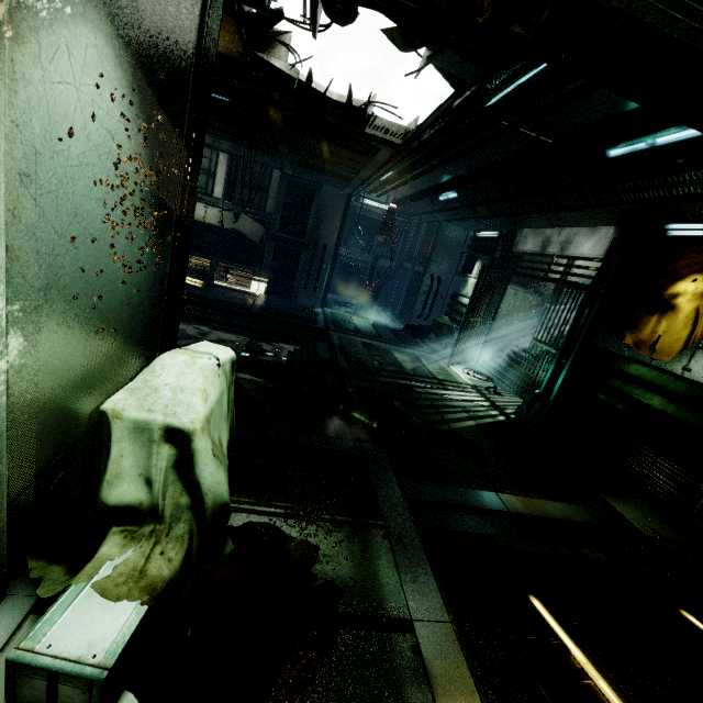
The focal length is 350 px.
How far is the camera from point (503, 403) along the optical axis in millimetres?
8305

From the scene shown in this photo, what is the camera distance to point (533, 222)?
29.8ft

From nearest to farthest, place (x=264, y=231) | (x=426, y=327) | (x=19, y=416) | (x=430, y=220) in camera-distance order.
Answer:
1. (x=19, y=416)
2. (x=264, y=231)
3. (x=426, y=327)
4. (x=430, y=220)

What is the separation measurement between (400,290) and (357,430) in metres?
12.8

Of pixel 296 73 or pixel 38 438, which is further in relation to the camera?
pixel 296 73

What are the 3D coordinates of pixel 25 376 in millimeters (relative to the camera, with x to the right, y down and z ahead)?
(-1291, 98, 1394)

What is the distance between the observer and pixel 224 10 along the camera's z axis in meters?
3.48

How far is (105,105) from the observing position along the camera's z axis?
1519 mm

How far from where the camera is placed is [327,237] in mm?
13094

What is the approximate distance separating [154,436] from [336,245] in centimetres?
1239

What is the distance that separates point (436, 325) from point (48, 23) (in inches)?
499

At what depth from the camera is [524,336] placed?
11.5m

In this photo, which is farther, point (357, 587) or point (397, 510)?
point (397, 510)

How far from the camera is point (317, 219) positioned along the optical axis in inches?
506

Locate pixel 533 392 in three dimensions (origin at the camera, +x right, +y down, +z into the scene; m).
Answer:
(4.07, 0.92, 7.87)

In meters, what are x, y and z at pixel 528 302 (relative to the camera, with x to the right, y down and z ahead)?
(5.66, -1.56, 11.22)

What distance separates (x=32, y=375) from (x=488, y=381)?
32.3 ft

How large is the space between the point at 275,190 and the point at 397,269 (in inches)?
288

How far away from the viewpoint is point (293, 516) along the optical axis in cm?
239

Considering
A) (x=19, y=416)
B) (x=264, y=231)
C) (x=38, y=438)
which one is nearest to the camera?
(x=19, y=416)

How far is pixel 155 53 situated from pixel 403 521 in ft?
10.7

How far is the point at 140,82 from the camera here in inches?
68.6

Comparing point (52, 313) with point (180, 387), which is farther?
point (180, 387)
